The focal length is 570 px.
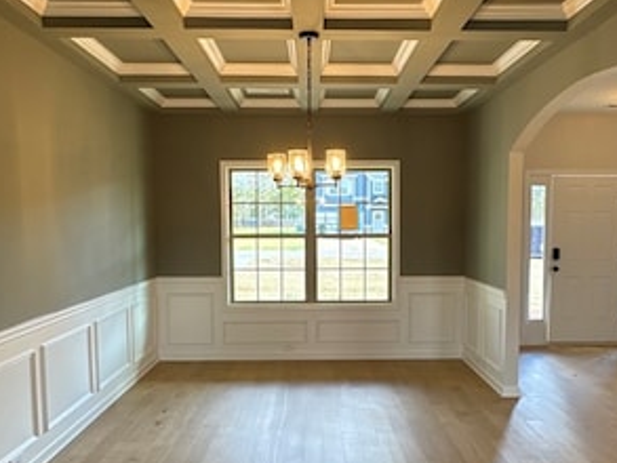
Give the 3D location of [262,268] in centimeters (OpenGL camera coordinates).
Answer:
(-53, -45, -658)

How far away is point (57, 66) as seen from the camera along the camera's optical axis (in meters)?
4.13

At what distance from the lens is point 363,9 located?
3.51 metres

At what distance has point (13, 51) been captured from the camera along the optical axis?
3532mm

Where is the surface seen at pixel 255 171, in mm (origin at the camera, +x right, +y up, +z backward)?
(-589, 662, -6523)

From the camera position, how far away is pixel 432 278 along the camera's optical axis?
6464 millimetres

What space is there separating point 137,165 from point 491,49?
3546 millimetres

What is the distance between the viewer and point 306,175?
4365 mm

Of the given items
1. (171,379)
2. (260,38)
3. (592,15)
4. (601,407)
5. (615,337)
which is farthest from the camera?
(615,337)

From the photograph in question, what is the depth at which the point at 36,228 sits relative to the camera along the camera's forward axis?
3755mm

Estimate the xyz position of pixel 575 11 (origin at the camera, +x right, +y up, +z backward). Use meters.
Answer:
(1.56, 1.27, -3.33)

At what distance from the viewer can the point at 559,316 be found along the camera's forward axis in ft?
23.0

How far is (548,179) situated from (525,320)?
178 cm

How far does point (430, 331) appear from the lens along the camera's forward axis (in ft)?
21.2

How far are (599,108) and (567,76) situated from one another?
3.11 m

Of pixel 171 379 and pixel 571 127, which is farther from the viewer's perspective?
pixel 571 127

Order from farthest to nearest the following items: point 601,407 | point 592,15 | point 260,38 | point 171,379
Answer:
point 171,379, point 601,407, point 260,38, point 592,15

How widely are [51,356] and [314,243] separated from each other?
3287 millimetres

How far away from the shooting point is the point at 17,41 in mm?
3575

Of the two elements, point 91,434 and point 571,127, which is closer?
point 91,434

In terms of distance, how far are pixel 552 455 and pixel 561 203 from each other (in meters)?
4.03

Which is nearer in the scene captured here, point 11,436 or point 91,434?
point 11,436

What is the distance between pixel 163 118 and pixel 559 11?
4317 millimetres
